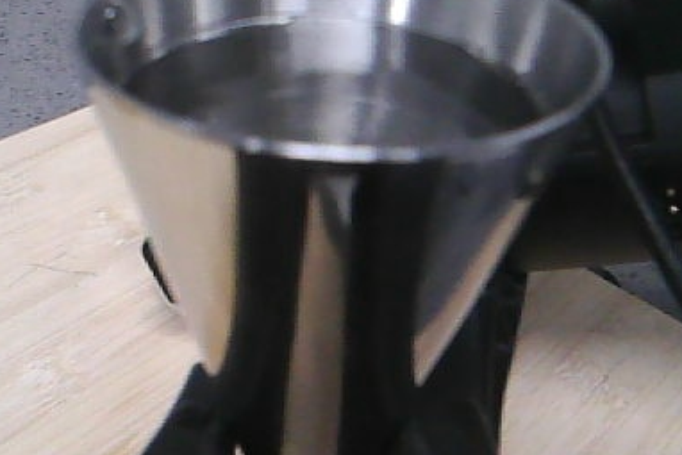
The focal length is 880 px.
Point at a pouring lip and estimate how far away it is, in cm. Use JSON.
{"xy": [465, 148], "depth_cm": 6.3}
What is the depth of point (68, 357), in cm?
24.0
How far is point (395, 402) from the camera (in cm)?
8.7
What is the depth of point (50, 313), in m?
0.253
